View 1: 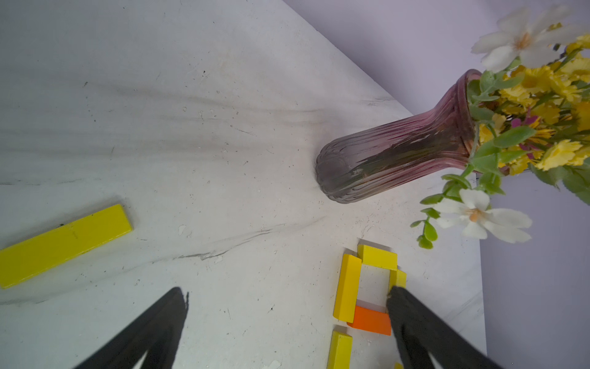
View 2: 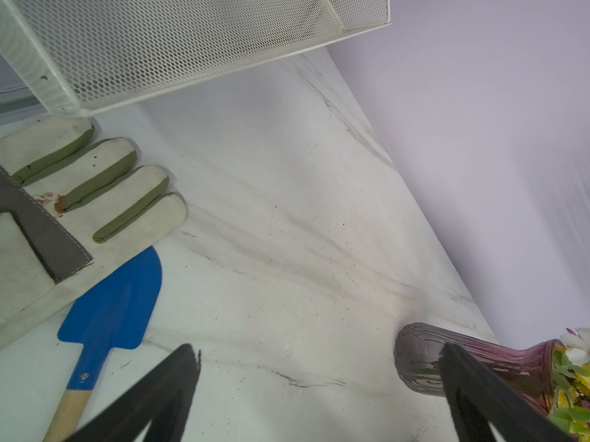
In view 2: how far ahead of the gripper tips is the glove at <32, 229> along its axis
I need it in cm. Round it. The glove at <32, 229>: 13 centimetres.
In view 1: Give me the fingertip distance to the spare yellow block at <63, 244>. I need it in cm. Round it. Distance is 23 centimetres.
